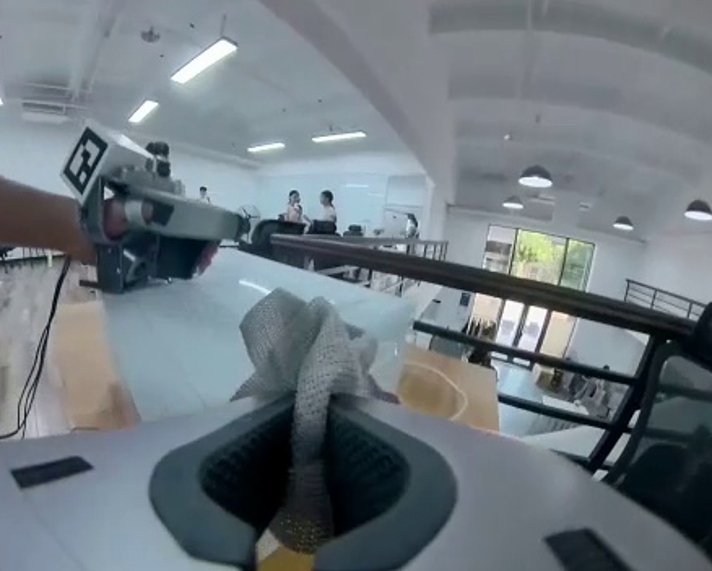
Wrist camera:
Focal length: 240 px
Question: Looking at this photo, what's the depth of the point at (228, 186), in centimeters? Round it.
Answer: 532 centimeters.

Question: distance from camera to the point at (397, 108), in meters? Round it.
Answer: 2.01 meters.

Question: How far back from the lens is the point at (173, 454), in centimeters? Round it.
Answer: 5 centimeters.

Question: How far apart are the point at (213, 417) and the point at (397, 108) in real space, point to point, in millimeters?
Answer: 2621 millimeters.

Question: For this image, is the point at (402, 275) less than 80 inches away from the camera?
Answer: Yes.

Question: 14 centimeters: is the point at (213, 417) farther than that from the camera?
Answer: No.

